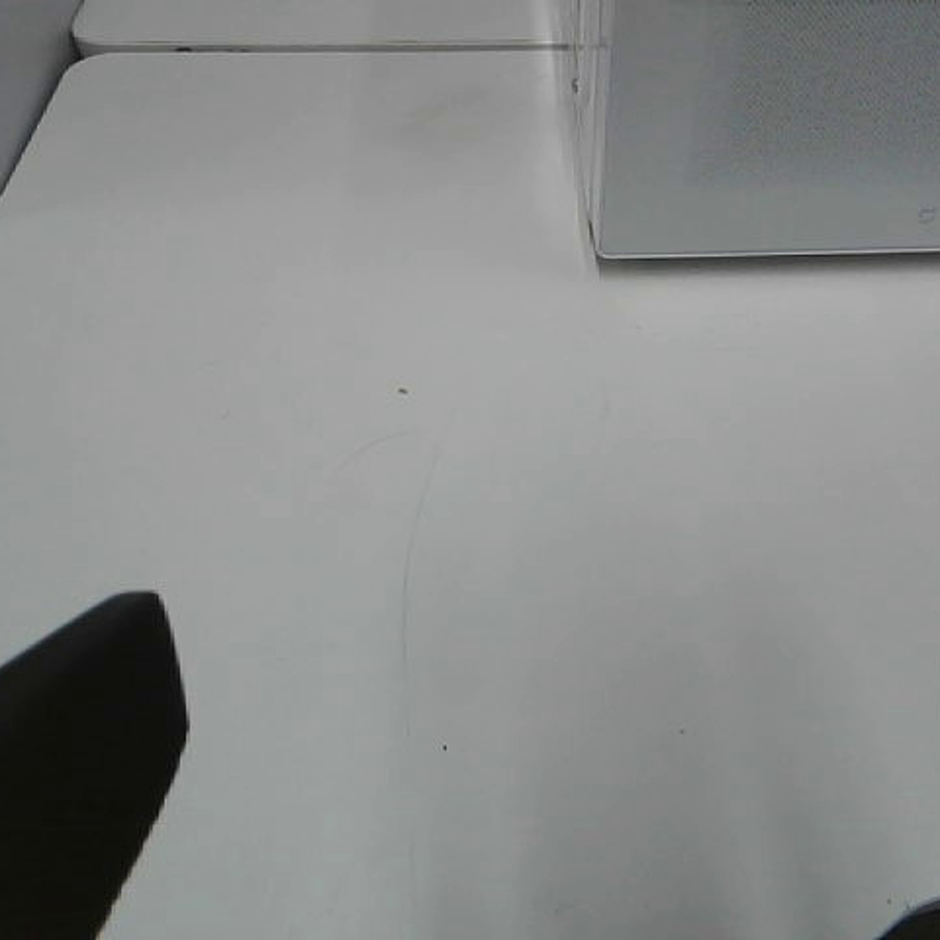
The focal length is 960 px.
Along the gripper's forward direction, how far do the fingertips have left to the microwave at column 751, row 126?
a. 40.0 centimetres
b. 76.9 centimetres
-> a
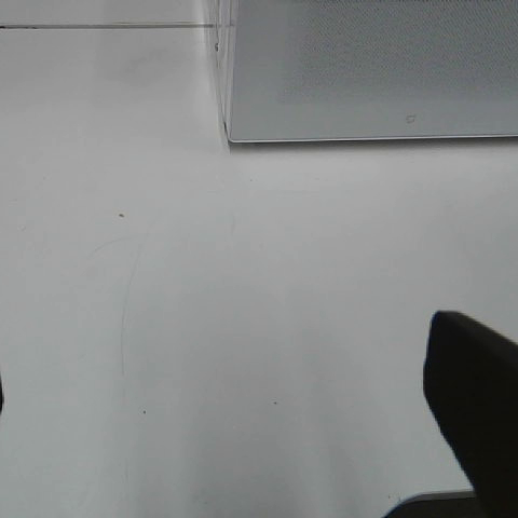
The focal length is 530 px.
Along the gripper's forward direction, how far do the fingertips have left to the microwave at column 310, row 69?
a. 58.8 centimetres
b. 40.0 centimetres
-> b
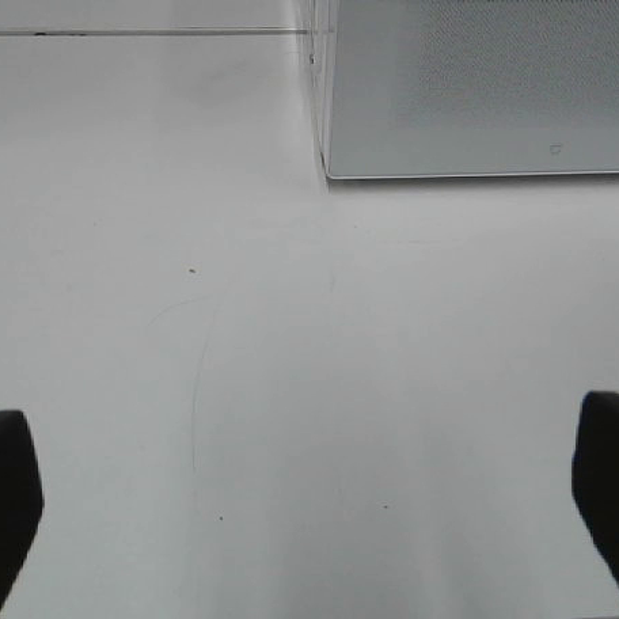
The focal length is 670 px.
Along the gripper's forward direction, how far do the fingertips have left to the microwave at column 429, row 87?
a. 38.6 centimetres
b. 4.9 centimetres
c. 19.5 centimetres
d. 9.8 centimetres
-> a
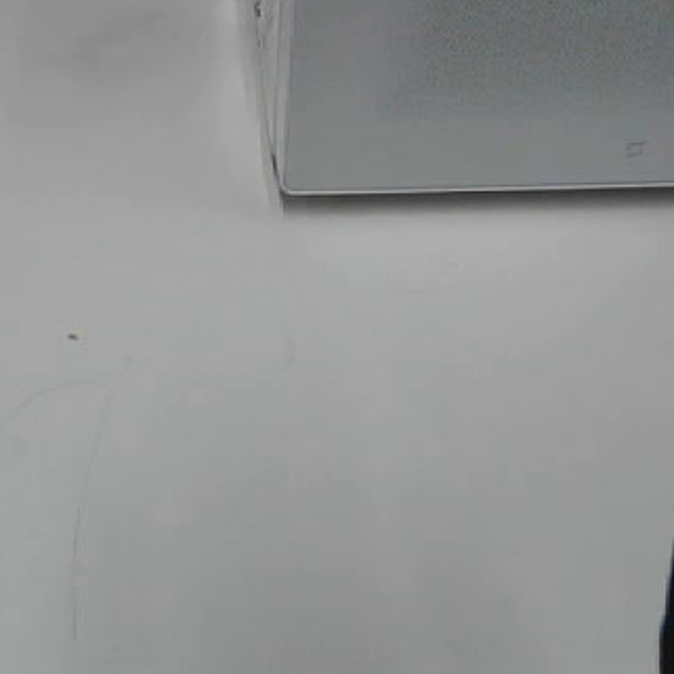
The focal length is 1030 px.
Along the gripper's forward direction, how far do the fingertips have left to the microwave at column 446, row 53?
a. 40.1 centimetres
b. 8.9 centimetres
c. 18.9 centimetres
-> a
